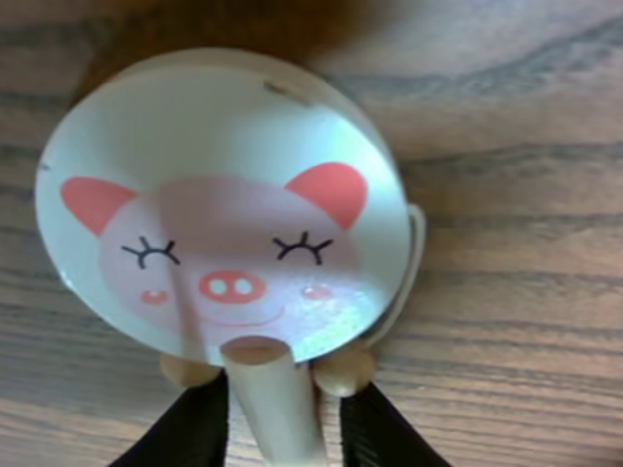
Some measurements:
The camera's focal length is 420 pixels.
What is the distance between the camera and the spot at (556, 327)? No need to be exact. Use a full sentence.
The camera sees the spot at (556, 327) at a depth of 87 millimeters.

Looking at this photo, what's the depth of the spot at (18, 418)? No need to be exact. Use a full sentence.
From the lens, the spot at (18, 418) is about 110 millimeters away.

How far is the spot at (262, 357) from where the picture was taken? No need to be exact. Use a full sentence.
In this image, the depth of the spot at (262, 357) is roughly 73 millimeters.

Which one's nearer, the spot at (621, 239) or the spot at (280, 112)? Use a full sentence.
Between the spot at (621, 239) and the spot at (280, 112), the one closer to the camera is the spot at (280, 112).

